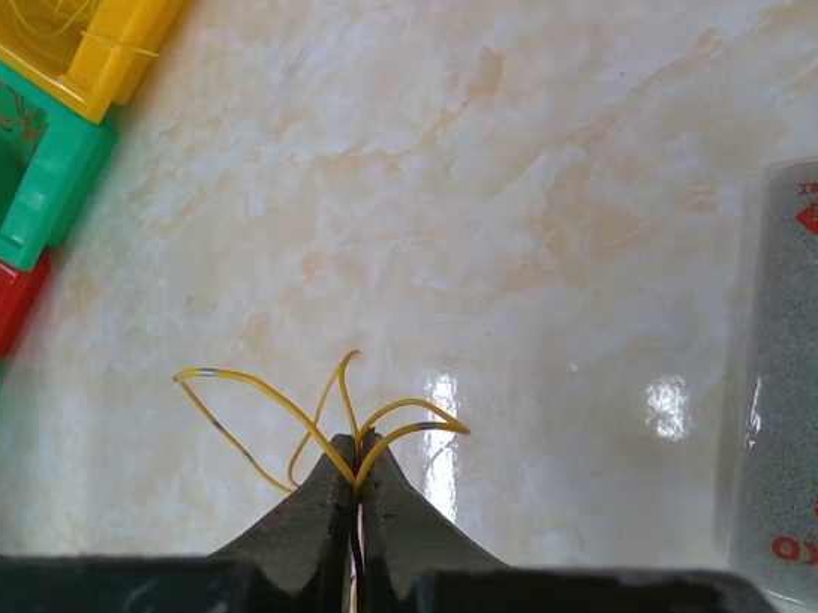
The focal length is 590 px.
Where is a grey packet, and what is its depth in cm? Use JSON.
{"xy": [803, 388], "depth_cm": 14.3}
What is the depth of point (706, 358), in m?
0.179
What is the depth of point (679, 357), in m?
0.184
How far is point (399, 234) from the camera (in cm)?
25.3
